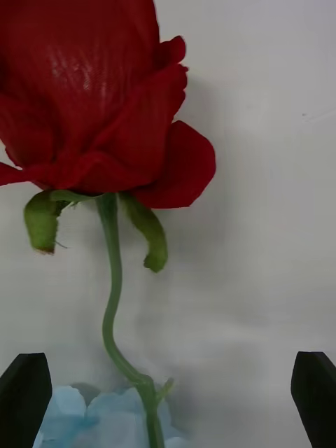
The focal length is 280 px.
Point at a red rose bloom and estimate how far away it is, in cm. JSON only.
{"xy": [87, 96], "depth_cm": 6.8}
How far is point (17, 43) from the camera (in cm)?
6.5
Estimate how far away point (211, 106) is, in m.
0.124
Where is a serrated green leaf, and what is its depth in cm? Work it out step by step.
Location: (157, 257)
Edges: (136, 200), (162, 269)
Apparent size = √((162 - 136)² + (269 - 200)²) = 74 px
Actual size ≈ 2.5 cm
Distance from the camera = focal length × actual size / apparent size = 280 × 2.5 / 74 = 9.5 cm
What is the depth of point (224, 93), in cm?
12.3
